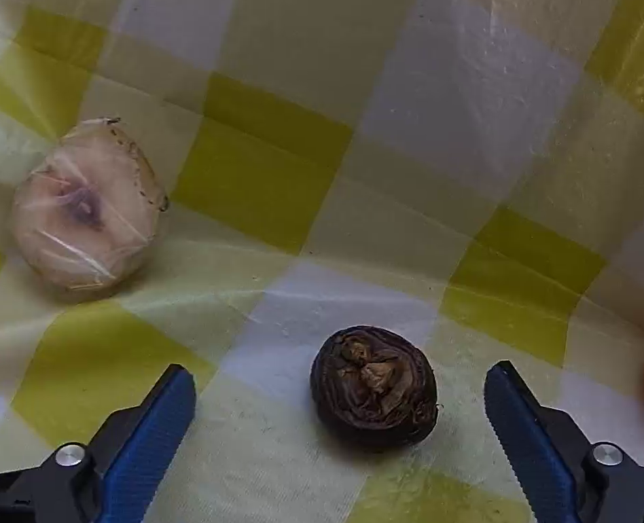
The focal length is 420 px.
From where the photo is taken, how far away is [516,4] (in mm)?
99

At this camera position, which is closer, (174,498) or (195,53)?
(174,498)

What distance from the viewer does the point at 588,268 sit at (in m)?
0.145

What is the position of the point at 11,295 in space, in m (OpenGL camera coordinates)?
(-0.121, -0.013, -0.130)

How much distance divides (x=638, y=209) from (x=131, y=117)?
7.95 inches

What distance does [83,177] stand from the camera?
0.133 metres

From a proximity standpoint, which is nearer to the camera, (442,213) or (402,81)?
(402,81)

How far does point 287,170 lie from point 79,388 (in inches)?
4.24

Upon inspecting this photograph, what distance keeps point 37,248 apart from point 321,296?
0.356ft

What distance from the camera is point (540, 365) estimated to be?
0.142 m

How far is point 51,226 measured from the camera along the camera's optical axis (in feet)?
0.426

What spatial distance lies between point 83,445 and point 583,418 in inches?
6.35

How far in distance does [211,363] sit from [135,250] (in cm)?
4.7

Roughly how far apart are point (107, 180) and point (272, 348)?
0.084 metres

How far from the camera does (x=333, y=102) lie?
135 mm

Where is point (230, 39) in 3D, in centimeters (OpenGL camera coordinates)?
(-3.3, 7.8, -13.1)

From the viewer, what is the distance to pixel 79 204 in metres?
0.132

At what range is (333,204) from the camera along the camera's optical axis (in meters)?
0.156

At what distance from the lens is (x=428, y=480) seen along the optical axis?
0.114m

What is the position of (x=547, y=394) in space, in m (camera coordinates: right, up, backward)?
(0.084, -0.050, -0.135)

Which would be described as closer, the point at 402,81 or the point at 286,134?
the point at 402,81
